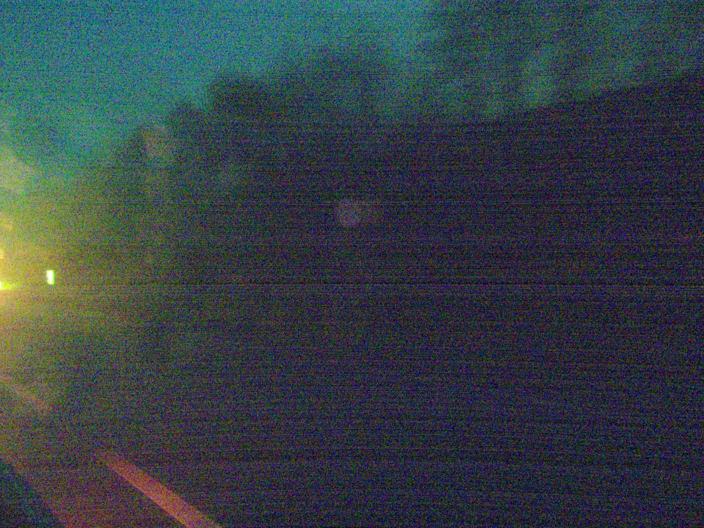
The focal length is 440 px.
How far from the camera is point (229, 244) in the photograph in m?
19.2

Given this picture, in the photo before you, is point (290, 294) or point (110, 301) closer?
point (290, 294)

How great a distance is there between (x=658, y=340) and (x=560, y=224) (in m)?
4.29

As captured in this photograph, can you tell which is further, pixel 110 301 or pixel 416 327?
pixel 110 301

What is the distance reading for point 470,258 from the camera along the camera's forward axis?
1119 centimetres

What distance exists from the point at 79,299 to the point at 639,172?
26.2m

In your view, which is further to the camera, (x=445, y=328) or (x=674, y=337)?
(x=445, y=328)

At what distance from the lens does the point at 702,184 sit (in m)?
9.23

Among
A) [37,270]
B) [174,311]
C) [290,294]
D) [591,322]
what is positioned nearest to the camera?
[591,322]

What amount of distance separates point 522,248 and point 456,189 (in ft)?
8.10

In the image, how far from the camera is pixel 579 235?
32.6 ft

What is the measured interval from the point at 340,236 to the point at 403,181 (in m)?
3.05

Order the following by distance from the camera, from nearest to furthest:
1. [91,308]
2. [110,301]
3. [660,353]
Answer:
[660,353], [91,308], [110,301]

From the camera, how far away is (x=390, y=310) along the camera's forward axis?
10764 millimetres

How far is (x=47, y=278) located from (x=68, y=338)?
1318 inches

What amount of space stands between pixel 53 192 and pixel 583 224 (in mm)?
70215

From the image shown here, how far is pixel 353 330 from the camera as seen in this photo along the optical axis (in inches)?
414

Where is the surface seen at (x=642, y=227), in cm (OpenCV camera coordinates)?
(623, -75, 928)

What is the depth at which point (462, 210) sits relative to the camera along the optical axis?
12067 mm

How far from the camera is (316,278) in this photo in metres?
14.3

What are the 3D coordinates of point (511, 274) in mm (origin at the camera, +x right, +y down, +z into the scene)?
(3635, 234, 9953)

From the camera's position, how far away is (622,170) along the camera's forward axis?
1158cm

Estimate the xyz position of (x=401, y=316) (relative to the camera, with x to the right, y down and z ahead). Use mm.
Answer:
(1176, 1218, 10447)
